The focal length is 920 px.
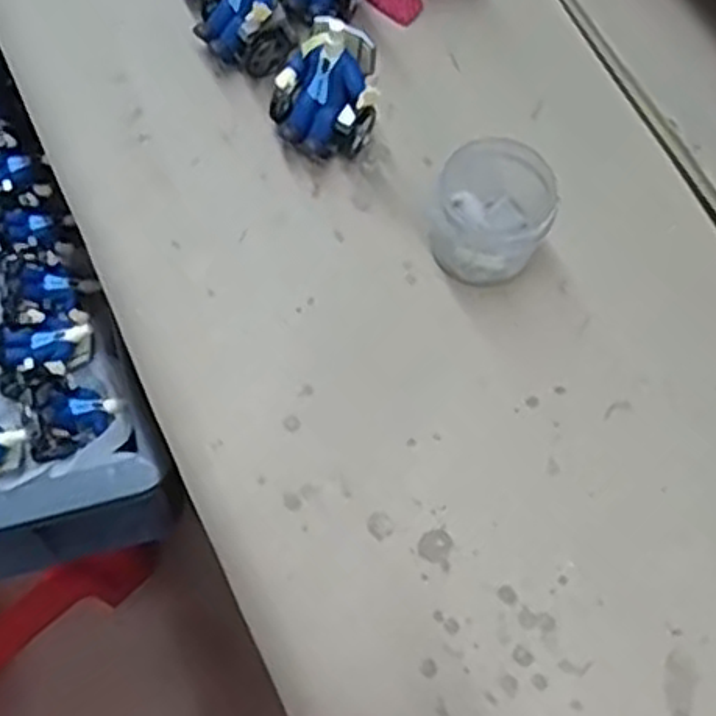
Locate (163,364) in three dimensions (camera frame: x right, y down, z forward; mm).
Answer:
(-87, 3, 413)

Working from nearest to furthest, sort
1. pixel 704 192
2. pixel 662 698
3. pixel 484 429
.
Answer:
pixel 662 698, pixel 484 429, pixel 704 192

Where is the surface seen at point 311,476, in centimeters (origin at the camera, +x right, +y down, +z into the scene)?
(-2.0, 5.0, 38.9)

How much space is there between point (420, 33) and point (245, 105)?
0.110 m

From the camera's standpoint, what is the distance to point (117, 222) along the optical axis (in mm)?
442

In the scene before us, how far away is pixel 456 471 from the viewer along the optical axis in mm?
395

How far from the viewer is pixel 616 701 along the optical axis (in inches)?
14.12

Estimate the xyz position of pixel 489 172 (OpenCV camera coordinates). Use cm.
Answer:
(5.9, -8.4, 41.6)

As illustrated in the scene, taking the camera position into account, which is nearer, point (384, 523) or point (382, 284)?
point (384, 523)

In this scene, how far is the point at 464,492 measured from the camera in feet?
1.281

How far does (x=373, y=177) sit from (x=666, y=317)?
157 mm

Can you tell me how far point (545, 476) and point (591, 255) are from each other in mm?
116

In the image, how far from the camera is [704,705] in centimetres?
36.0

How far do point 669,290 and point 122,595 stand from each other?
0.805m

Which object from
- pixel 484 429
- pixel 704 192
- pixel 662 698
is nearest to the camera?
pixel 662 698

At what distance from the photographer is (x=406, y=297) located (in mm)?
430

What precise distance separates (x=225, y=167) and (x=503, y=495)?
210mm

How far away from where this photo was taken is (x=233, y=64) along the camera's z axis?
481mm

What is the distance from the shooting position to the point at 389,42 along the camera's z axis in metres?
0.505

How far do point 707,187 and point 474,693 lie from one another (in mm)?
263

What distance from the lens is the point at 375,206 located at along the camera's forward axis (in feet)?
1.486

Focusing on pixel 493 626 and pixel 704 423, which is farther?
pixel 704 423
